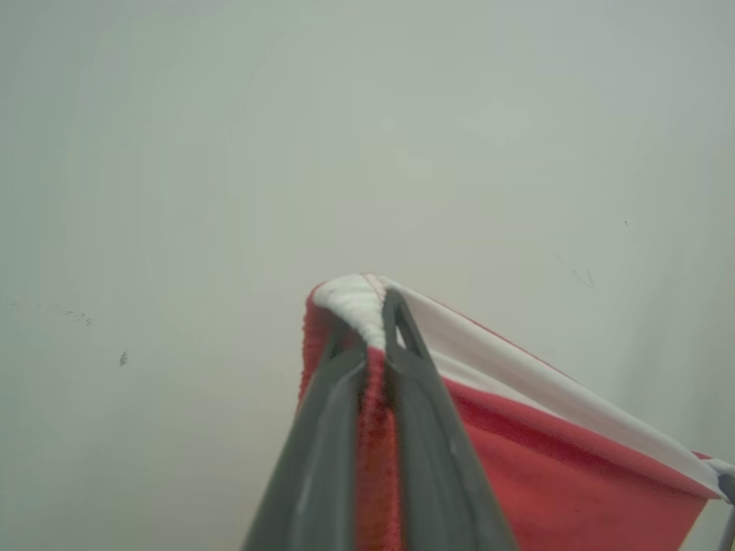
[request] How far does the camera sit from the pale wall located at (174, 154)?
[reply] Maybe 0.386m.
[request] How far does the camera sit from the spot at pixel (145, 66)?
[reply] Maybe 0.376m.
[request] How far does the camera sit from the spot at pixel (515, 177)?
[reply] Maybe 0.550m.
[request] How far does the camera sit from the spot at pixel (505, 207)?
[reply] Maybe 0.546m.
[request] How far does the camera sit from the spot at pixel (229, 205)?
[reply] Maybe 0.409m.
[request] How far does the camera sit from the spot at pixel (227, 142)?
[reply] Maybe 0.405m.
